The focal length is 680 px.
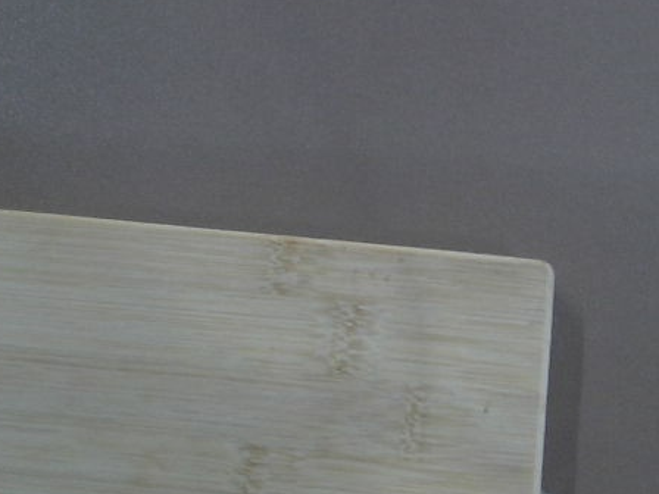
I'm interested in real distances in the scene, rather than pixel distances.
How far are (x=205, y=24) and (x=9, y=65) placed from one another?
59 mm

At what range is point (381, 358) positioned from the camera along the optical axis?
171 millimetres

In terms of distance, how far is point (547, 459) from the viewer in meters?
0.177

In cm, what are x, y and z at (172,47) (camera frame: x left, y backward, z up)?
(4.6, -20.6, 5.8)

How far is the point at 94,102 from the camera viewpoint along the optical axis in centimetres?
20.4

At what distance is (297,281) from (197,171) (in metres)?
0.048

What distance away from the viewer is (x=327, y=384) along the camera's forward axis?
0.558ft

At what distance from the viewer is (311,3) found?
0.675 feet

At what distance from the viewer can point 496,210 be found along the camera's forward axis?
19.1cm

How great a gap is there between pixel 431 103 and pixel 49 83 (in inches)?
4.39

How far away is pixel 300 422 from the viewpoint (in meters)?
0.169

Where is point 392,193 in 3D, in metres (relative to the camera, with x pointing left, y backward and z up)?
(-0.018, -0.194, 0.015)

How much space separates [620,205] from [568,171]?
1.7 centimetres

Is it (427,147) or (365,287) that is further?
(427,147)

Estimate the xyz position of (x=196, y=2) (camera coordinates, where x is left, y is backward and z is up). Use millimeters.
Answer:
(39, -208, 72)

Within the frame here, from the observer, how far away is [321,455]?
0.548 feet

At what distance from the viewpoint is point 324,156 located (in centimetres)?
19.7

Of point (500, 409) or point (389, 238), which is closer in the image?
point (500, 409)

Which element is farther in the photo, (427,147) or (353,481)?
(427,147)

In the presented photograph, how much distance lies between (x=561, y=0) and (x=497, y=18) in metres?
0.019

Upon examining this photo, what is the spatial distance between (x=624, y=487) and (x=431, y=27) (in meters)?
0.139
